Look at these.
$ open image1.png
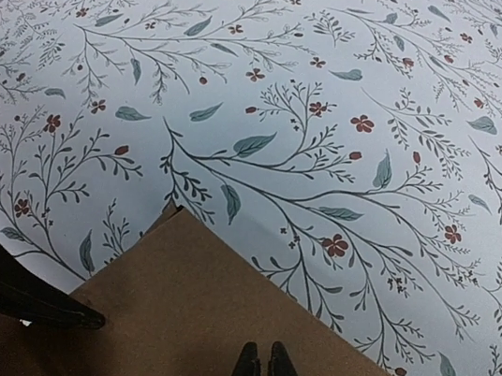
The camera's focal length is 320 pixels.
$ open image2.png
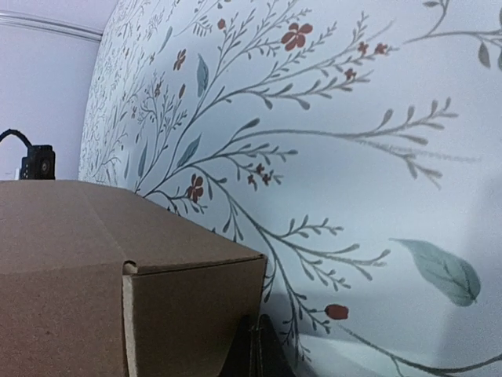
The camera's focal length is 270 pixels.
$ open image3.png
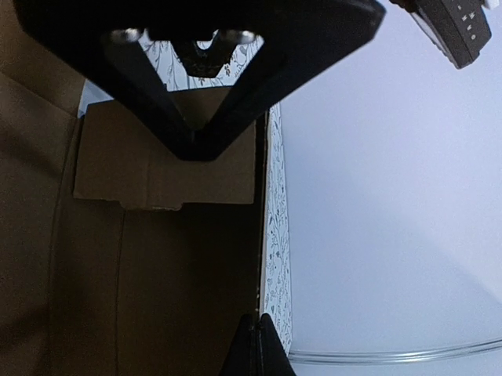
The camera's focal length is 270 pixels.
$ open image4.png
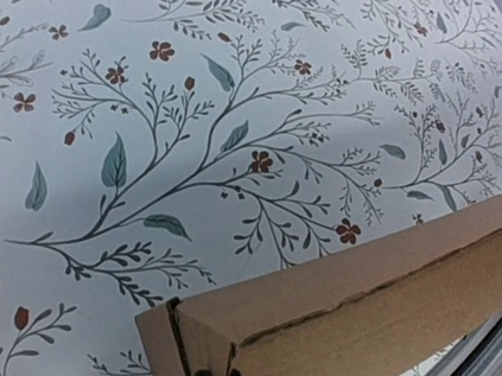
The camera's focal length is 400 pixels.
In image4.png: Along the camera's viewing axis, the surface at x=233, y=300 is 4.6 inches out.
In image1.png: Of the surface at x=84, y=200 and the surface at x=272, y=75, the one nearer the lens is the surface at x=84, y=200.
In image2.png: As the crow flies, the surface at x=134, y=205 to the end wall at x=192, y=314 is 3.8 inches.
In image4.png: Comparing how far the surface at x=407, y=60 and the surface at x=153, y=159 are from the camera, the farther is the surface at x=407, y=60.
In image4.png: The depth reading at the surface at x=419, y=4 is 15.5 inches.
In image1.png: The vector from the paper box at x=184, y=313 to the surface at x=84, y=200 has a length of 5.5 inches.
